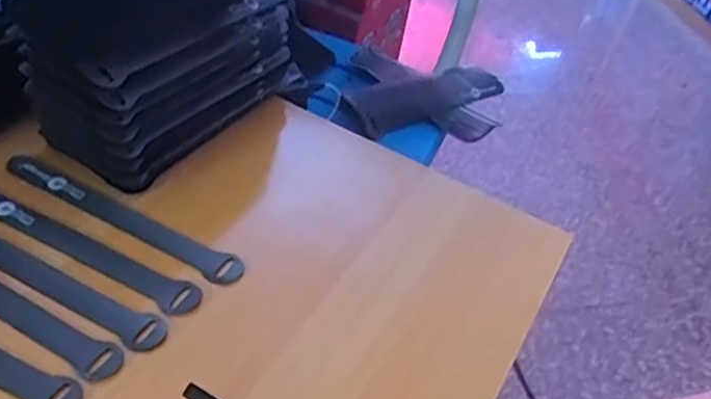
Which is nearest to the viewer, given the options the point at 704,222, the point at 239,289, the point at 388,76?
the point at 239,289

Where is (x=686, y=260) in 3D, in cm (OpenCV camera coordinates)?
(78.2, 14.4, 159.7)

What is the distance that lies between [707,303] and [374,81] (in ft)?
3.344

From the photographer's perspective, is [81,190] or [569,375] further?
[569,375]

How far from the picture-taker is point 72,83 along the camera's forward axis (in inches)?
17.99

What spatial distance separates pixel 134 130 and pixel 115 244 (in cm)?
8.4

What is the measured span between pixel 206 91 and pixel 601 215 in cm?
126.1

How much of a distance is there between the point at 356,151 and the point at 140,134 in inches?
7.21

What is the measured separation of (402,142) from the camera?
81.3 centimetres

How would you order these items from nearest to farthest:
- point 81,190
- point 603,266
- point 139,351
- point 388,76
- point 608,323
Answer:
point 139,351 → point 81,190 → point 388,76 → point 608,323 → point 603,266

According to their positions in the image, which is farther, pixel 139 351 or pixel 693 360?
pixel 693 360

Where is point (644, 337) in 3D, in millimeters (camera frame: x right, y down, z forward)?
(556, 265, 1298)

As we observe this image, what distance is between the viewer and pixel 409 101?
867mm

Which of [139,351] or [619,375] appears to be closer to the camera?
[139,351]

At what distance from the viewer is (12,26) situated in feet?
1.514

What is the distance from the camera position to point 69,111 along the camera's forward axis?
482 mm

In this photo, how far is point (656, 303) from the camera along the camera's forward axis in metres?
1.398

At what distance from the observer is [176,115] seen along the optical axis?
0.533 metres

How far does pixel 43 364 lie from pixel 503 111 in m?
1.644

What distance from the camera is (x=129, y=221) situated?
1.614 ft

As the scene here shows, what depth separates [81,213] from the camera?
49.3 cm

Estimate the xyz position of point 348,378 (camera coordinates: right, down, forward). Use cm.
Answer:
(-0.4, 11.0, 41.2)

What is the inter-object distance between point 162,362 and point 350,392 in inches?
4.58
